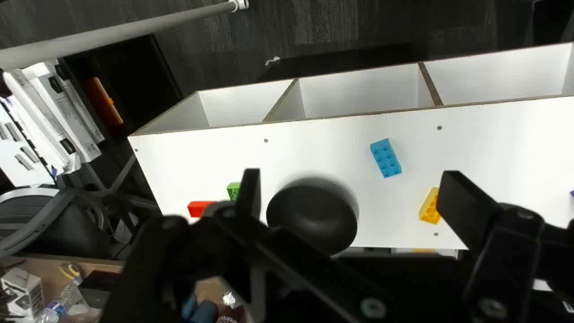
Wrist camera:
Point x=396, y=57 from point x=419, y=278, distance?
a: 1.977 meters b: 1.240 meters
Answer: b
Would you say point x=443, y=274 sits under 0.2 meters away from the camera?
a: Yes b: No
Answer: a
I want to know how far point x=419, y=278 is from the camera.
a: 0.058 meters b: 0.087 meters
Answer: b
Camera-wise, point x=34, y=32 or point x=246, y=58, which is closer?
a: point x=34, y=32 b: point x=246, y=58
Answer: b
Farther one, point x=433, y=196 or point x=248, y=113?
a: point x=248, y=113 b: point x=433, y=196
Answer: a
